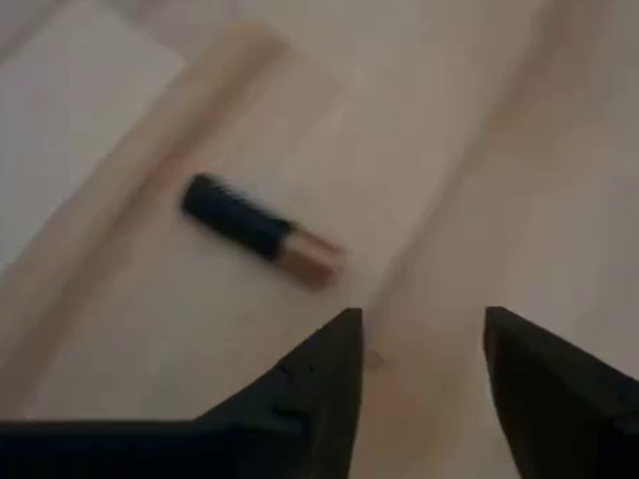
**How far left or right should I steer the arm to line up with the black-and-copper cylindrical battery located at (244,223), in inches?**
1.9 in to the left.

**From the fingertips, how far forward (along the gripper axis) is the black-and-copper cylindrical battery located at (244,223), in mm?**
24 mm.

